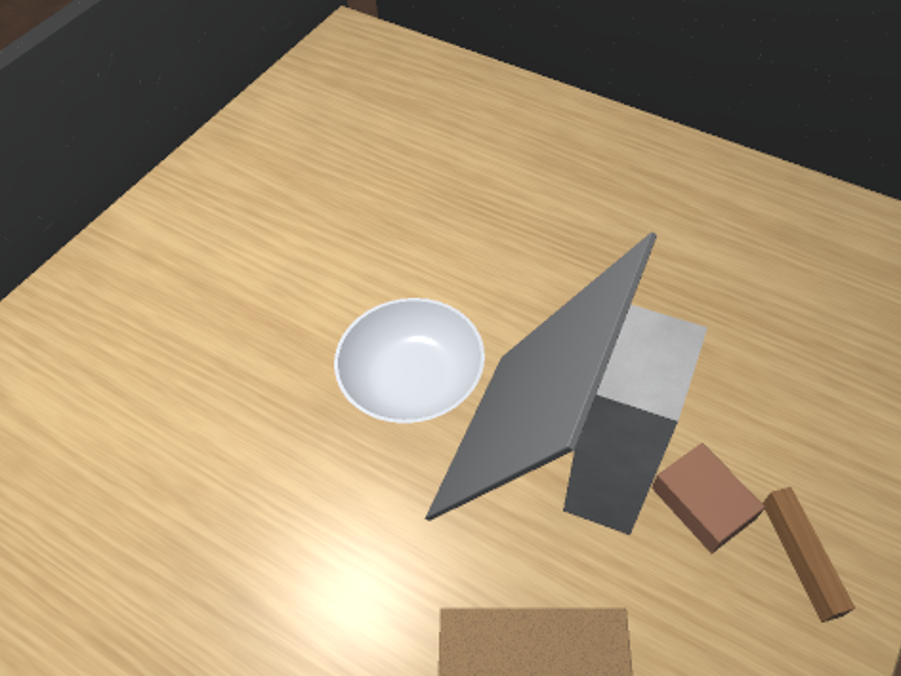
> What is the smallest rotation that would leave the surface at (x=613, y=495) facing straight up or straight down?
Approx. 90 degrees
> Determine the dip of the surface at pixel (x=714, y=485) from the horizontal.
Approx. 0 degrees
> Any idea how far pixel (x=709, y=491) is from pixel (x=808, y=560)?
Approx. 8 cm
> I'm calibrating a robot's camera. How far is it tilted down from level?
Approx. 54 degrees
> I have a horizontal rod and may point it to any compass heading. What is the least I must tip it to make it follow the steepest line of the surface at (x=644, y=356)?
Approx. 0 degrees
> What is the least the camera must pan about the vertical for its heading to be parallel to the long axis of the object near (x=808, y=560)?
Approx. 9 degrees
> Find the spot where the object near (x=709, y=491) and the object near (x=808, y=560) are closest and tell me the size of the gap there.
Approx. 1 cm
